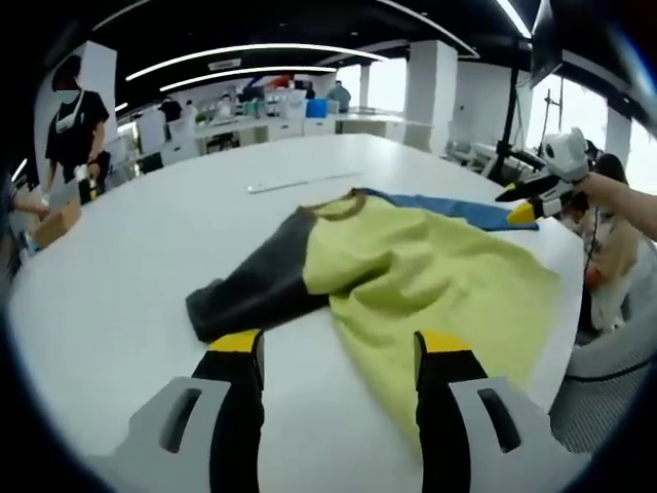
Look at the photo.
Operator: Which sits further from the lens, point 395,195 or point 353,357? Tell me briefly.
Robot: Probably point 395,195.
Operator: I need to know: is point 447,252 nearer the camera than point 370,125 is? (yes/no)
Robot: Yes
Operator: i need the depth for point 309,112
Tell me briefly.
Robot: Looks like 2276 mm.
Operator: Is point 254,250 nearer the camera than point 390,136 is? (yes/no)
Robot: Yes
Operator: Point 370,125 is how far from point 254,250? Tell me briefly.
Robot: ~3164 mm
